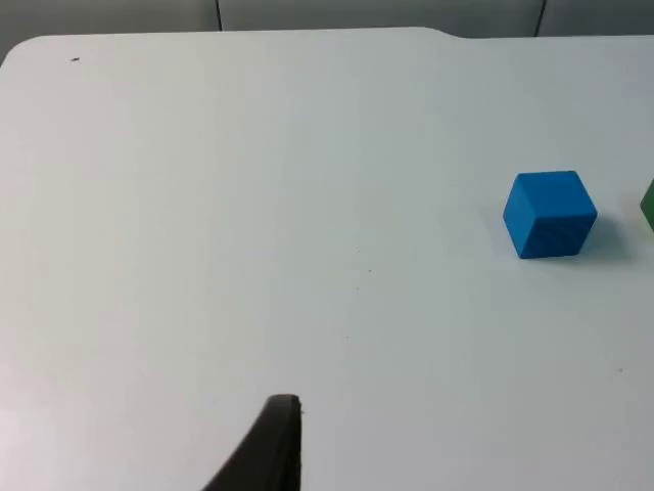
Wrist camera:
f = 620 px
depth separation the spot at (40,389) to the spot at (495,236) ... 9 cm
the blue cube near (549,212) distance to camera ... 49 cm
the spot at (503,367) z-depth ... 45 cm
